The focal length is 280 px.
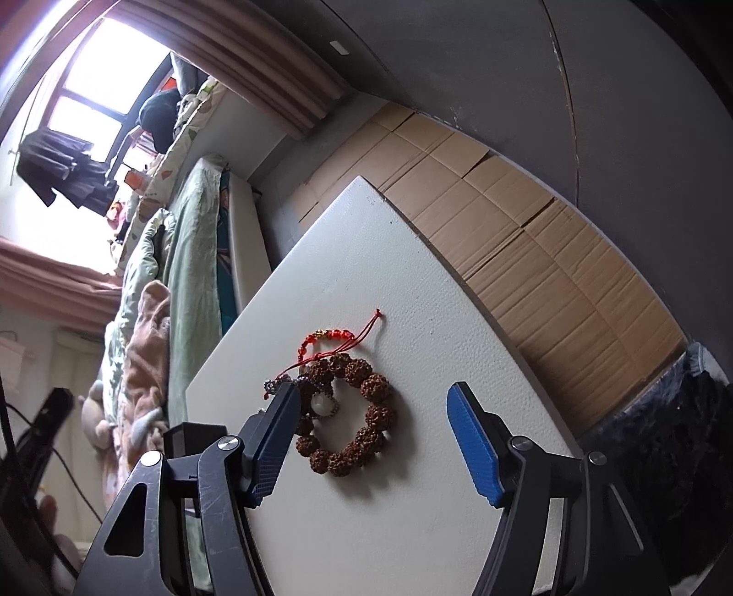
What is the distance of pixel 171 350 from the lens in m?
0.503

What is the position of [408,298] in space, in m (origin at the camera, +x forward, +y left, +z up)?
(0.189, -0.026, 0.011)

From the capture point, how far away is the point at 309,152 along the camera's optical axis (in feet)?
4.223

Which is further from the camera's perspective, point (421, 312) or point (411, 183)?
point (411, 183)

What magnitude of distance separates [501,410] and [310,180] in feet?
4.265

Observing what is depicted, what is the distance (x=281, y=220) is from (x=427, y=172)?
747mm

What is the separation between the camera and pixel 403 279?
7.68 inches

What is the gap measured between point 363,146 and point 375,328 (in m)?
1.084

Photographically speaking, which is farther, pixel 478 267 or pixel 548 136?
pixel 478 267

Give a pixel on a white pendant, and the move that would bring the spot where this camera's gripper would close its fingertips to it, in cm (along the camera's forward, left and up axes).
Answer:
(323, 406), offset (6.7, 3.5, -2.9)

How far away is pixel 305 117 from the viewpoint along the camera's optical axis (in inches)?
46.94

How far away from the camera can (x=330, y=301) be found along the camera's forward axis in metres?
0.236

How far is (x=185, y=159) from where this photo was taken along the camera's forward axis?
3.808 feet

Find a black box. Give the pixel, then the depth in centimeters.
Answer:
(193, 436), 25.3 centimeters

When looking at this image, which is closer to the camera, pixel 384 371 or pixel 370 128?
pixel 384 371

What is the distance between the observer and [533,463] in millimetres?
63

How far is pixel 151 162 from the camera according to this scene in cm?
150.1

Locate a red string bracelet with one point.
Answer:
[321,337]

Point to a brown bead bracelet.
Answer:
(380, 415)

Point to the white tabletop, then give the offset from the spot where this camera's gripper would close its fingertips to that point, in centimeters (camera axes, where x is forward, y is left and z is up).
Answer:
[367, 275], offset (8.8, 0.4, 6.7)

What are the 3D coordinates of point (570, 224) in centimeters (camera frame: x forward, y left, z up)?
(49.8, -45.1, 20.6)

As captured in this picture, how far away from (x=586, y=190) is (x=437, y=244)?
0.401 meters
